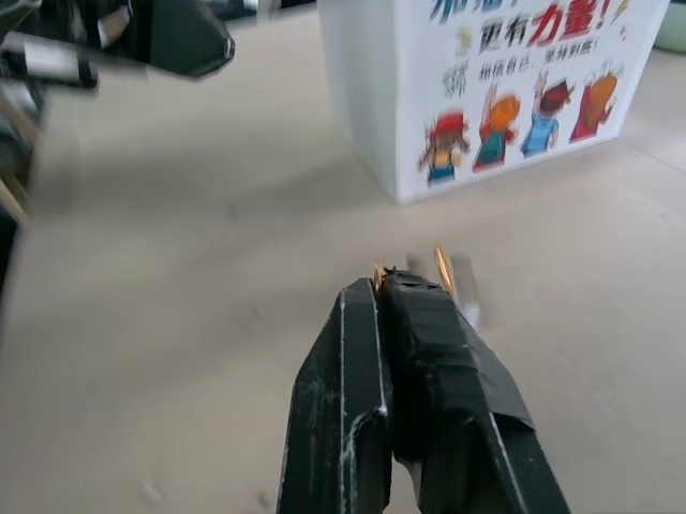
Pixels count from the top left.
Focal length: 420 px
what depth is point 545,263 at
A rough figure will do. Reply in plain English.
The z-distance from the camera to point 545,263 is 8 in.
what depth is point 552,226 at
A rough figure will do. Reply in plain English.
The z-distance from the camera to point 552,226 is 9 in.
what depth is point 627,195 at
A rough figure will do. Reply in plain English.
The z-distance from the camera to point 627,195 is 10 in.
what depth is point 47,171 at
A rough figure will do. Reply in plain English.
The z-distance from the camera to point 47,171 is 14 in.
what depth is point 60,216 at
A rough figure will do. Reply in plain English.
The z-distance from the camera to point 60,216 is 12 in.
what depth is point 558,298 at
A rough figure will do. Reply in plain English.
The z-distance from the camera to point 558,298 is 8 in.
